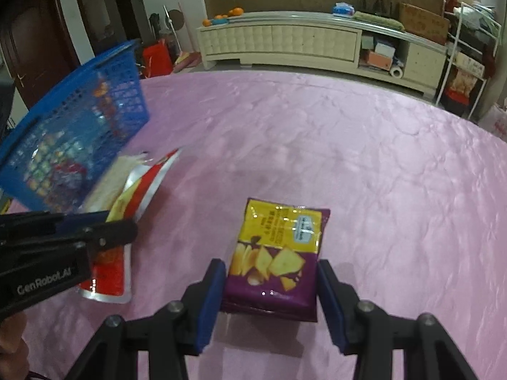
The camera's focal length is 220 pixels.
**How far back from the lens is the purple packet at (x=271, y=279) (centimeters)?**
It's 11.3cm away.

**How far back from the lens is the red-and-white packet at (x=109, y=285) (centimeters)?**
It's 11.8cm away.

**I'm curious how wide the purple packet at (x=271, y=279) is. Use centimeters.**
About 4.6cm, judging by the image.

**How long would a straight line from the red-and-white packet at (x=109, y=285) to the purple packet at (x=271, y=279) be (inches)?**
That's roughly 4.5in.

